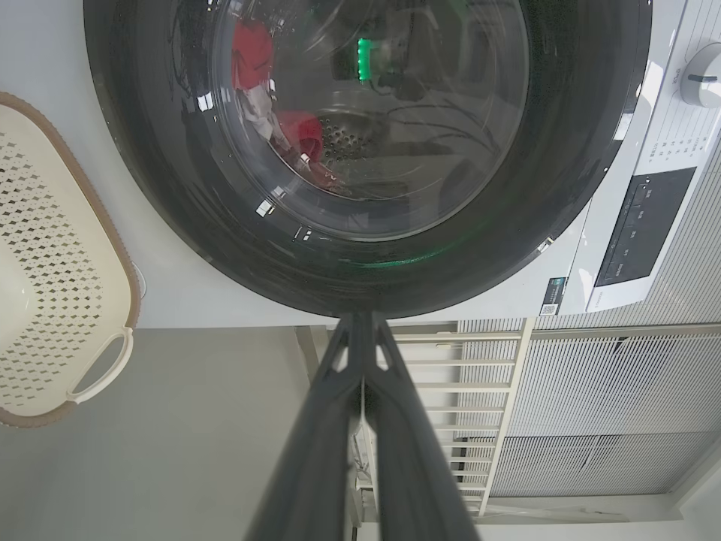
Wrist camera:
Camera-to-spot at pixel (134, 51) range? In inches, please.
12.1 inches
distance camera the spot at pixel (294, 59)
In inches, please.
15.7 inches
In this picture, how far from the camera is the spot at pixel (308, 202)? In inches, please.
17.1 inches
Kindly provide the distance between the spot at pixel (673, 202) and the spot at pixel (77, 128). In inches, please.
26.5 inches
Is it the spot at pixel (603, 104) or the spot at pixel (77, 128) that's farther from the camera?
the spot at pixel (77, 128)
